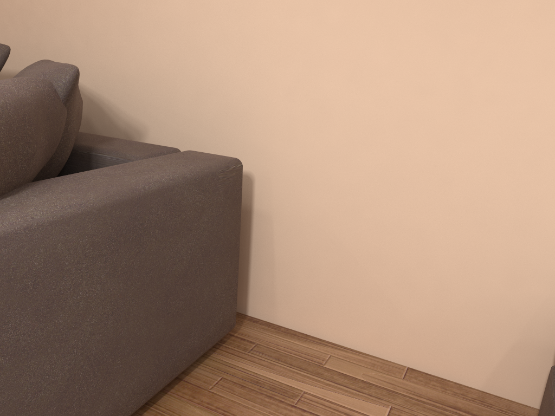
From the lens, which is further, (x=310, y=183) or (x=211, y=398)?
(x=310, y=183)

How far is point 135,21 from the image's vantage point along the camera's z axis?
207 centimetres

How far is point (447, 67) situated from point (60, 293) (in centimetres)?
132

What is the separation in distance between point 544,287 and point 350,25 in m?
1.09

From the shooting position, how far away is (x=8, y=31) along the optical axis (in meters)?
2.44

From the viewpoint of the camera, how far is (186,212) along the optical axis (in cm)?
147

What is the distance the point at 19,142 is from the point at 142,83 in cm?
109

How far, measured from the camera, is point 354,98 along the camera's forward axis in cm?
172

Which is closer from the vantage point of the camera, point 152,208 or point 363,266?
point 152,208

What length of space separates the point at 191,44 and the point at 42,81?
0.77m

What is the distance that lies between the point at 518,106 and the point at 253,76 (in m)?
0.95

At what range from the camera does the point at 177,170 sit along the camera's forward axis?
4.84 feet

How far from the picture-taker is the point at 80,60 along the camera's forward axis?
2267 millimetres

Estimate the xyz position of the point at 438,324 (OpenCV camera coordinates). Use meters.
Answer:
(0.59, 0.43, 1.77)

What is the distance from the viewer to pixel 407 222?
68.3 inches

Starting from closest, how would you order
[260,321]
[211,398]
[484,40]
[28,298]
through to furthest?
[28,298], [484,40], [211,398], [260,321]

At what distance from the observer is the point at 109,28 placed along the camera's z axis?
84.5 inches

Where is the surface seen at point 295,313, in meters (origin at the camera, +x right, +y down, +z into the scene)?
(0.08, 0.45, 2.05)

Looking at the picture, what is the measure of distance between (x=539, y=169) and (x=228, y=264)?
1.09 meters

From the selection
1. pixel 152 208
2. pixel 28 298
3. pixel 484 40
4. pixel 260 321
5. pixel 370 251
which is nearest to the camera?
pixel 28 298

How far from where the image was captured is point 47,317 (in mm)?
1074

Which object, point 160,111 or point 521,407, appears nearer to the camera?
point 521,407

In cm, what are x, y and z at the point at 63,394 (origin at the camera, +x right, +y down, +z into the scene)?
(-52, 45, 116)
